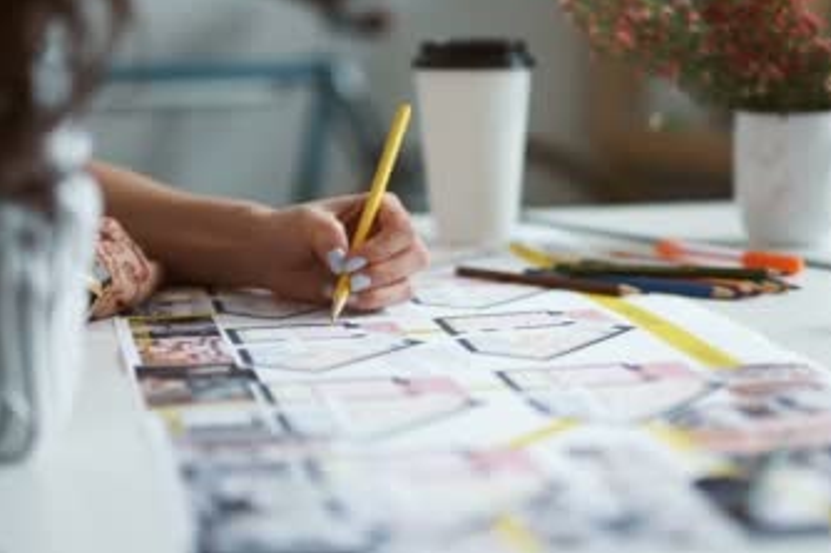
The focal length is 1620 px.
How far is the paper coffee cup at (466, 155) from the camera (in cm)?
138.5
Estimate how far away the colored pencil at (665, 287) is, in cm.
115.2
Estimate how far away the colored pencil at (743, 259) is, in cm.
129.3
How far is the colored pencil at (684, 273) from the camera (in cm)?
119.5
